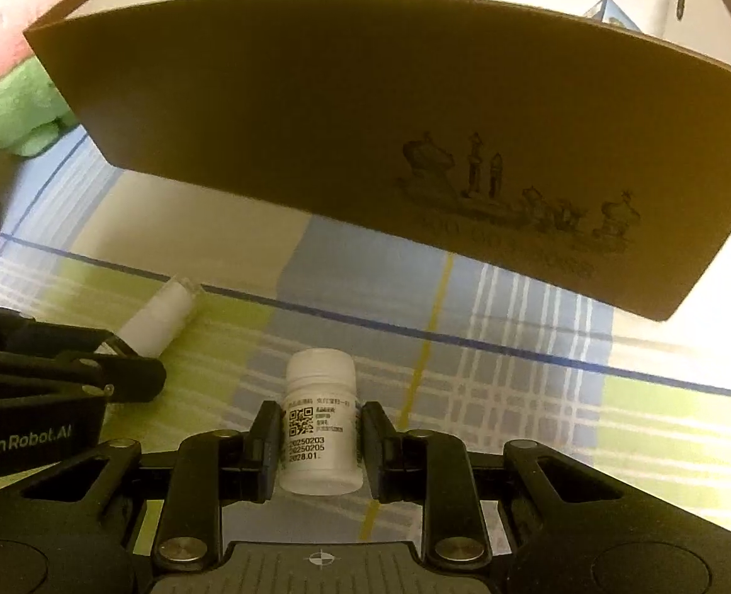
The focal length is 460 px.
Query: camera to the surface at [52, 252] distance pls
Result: Around 9.7 inches.
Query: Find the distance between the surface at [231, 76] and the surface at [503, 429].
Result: Around 6.6 inches, point to point.
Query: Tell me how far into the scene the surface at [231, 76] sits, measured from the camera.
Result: The surface at [231, 76] sits about 6.3 inches away.
